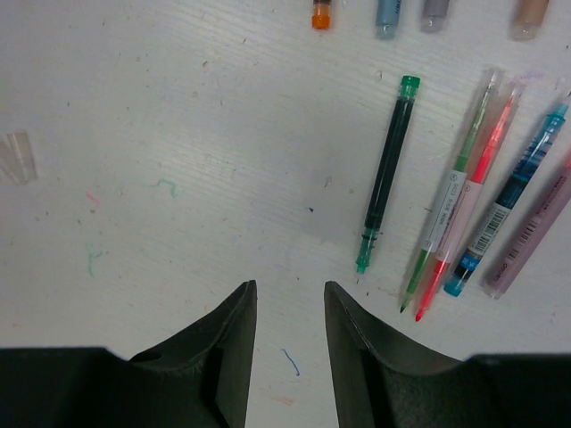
**Question:** does point (61, 305) exceed 60cm in distance from the camera
Write 1 for yes and 0 for no.
**Answer:** 0

**Question:** I need the actual distance from point (61, 305) to point (190, 147), not the on-screen one. I need it in cm.
**Answer:** 17.9

**Question:** Compared with point (59, 285), is point (527, 281) farther from the camera? Write 1 for yes and 0 for no.
**Answer:** 0

**Question:** What's the z-distance of point (527, 160) from the camera? I need it in cm.
**Answer:** 18.0

